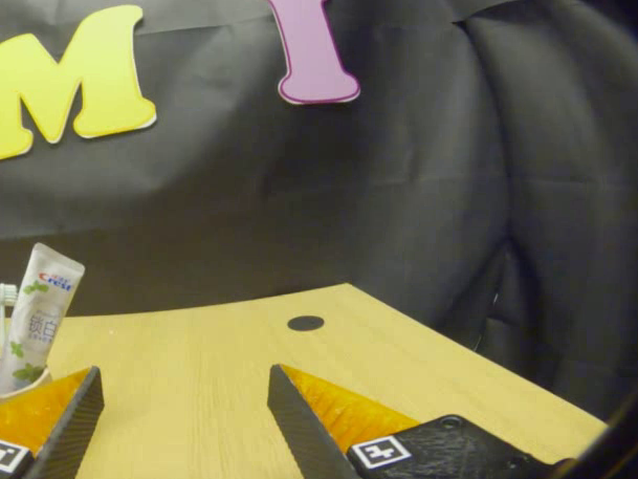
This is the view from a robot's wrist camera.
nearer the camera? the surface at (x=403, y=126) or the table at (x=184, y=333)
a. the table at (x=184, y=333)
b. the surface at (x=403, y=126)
a
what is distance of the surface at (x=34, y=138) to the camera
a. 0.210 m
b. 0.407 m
b
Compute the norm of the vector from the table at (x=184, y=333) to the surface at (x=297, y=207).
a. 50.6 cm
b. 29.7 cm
b
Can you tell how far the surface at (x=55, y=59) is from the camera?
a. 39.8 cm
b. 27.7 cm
a
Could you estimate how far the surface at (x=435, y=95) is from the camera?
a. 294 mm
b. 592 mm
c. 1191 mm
b
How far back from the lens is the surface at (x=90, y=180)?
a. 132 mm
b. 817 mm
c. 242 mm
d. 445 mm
d
